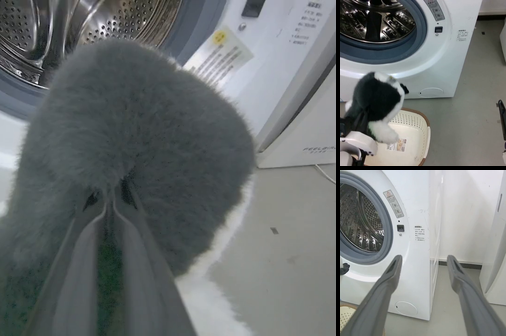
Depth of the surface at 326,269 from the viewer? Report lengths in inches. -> 25.7 inches
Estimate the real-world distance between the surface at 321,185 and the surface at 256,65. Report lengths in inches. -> 27.9 inches
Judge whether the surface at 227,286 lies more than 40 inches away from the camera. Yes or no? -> no
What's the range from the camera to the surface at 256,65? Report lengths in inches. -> 12.9 inches
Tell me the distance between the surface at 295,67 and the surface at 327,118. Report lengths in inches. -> 18.4 inches
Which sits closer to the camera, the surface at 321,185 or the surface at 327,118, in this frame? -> the surface at 327,118
